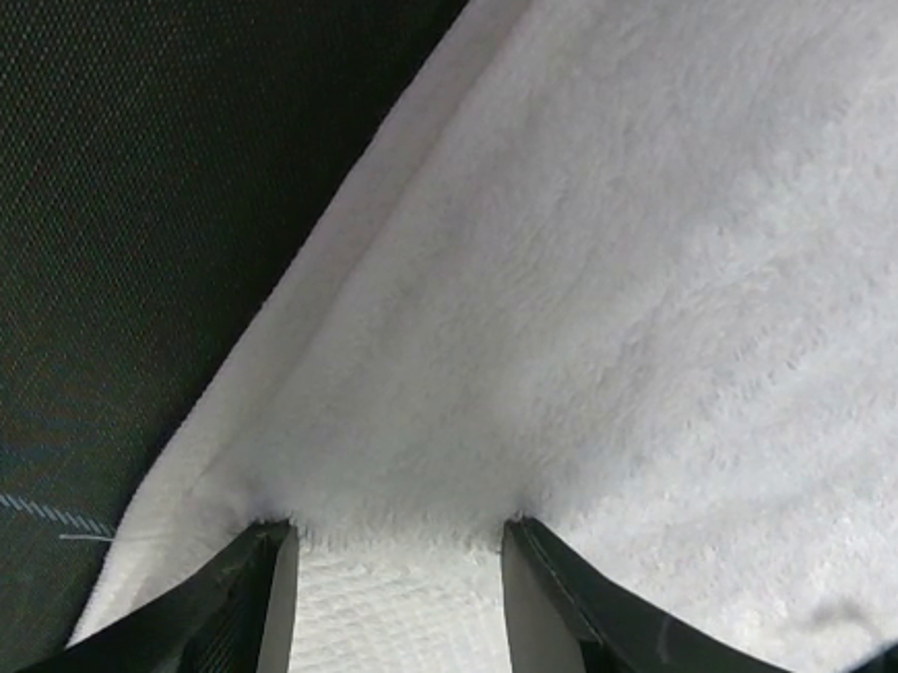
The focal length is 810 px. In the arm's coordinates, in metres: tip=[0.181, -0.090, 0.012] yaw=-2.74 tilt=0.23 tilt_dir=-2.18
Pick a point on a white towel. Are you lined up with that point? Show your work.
White towel: at (690, 273)
Spot straight below the gripper: (394, 523)
Gap right in the image ≈ 0.048 m
Gap up in the image ≈ 0.048 m
Image right, in the arm's axes = (cos(yaw), sin(yaw)) = (cos(-2.74), sin(-2.74)) = (-0.920, -0.391)
Image up, in the arm's axes = (-sin(yaw), cos(yaw)) = (0.391, -0.920)
Move = gap right × image right + gap up × image up = 0.048 × (-0.920, -0.391) + 0.048 × (0.391, -0.920) = (-0.025, -0.063) m
New position = tip + move = (0.181, -0.090) + (-0.025, -0.063) = (0.156, -0.153) m
Length of the move = √((-0.025)² + (-0.063)²) = 0.068 m
Lined up (within 0.02 m)? 0.068 ≥ 0.02, so no
